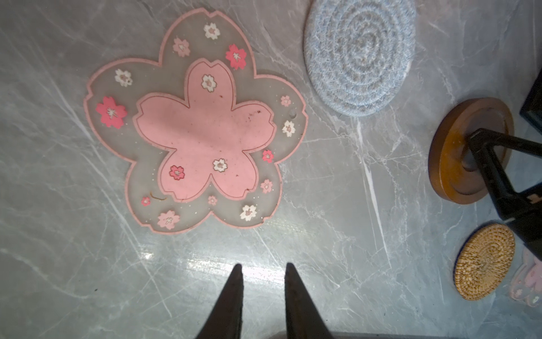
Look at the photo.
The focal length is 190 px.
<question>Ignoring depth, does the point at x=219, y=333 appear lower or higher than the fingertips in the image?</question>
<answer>The point at x=219, y=333 is lower in the image.</answer>
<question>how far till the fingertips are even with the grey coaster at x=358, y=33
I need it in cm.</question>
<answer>Something like 11.8 cm.</answer>
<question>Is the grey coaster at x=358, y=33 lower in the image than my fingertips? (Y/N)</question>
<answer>N.</answer>
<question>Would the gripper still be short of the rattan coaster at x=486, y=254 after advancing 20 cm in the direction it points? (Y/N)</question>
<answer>N</answer>
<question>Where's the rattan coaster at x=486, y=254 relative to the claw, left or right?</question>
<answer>Confirmed: right.</answer>
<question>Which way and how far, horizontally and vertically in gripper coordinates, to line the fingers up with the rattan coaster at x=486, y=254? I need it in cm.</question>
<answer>Move 29.9 cm to the right and 12.7 cm down.</answer>
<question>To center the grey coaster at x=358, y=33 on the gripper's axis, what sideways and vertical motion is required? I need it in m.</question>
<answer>The sideways and vertical offset from the gripper's axis to the grey coaster at x=358, y=33 is 0.075 m to the right and 0.109 m up.</answer>
